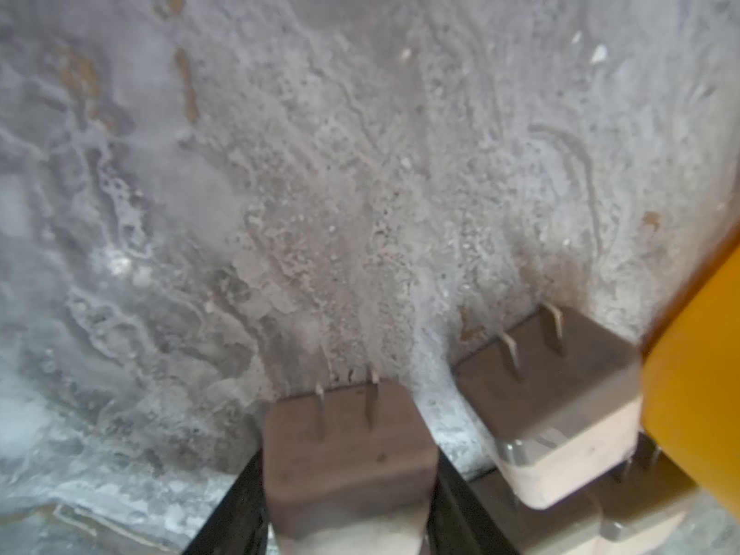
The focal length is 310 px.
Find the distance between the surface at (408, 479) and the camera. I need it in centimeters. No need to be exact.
Roughly 7 centimeters
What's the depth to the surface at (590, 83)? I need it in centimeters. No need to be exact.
Roughly 8 centimeters
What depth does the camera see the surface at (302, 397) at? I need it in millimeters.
Roughly 85 millimeters
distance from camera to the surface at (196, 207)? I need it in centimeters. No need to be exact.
Roughly 6 centimeters
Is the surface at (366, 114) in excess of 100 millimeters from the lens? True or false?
False
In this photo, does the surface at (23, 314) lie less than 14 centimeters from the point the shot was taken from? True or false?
True
